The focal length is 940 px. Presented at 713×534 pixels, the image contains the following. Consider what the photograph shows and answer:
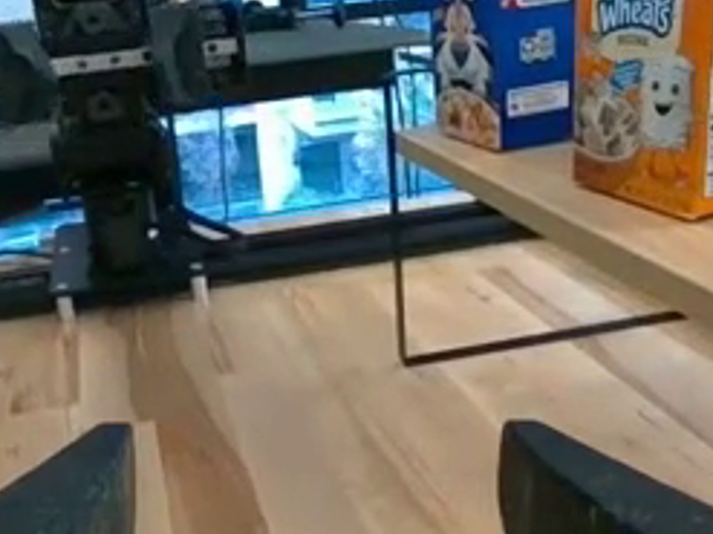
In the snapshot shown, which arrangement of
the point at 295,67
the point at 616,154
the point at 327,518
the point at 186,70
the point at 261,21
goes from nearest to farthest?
the point at 616,154
the point at 327,518
the point at 186,70
the point at 295,67
the point at 261,21

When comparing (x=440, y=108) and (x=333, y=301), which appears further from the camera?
(x=333, y=301)

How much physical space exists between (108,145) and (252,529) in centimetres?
36.6

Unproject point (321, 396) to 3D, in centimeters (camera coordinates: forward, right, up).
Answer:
(56.3, -2.2, -7.8)

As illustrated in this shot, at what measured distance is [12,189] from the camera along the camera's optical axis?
106.2 centimetres

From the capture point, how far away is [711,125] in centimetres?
33.1

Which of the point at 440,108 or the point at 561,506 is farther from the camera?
the point at 440,108

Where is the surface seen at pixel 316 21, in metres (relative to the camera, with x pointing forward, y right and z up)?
(1.393, -0.064, 0.361)

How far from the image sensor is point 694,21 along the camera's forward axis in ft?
1.066

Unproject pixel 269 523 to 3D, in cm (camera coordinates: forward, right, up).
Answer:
(43.7, -4.2, -12.1)

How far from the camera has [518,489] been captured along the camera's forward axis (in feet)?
0.330

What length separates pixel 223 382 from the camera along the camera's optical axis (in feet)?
1.930

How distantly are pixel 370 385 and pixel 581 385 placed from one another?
121 mm

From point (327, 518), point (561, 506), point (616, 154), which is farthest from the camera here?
point (327, 518)

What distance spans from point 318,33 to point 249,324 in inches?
27.37

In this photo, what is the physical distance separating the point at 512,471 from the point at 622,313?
58.0cm

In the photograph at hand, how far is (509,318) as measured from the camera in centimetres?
66.1

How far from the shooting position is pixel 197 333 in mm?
673

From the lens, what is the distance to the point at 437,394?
55.9 centimetres

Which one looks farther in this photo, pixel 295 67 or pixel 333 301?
pixel 295 67

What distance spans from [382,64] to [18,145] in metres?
0.455

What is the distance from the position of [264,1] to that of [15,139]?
0.623m

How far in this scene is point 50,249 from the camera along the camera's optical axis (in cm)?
85.2
